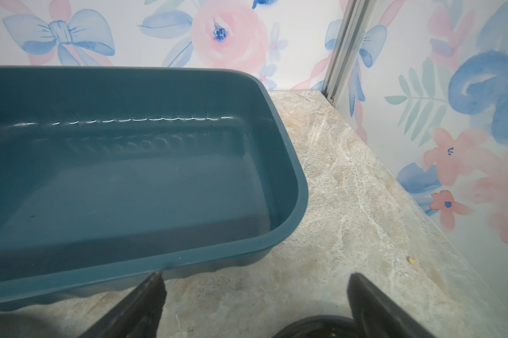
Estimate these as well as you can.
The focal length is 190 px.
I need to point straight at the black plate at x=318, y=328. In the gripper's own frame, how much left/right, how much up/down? Right by 1.6in; down by 2.6in
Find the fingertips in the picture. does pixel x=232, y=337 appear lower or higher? Lower
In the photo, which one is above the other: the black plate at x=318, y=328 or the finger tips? The finger tips
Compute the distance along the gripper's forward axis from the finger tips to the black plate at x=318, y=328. About 0.6in
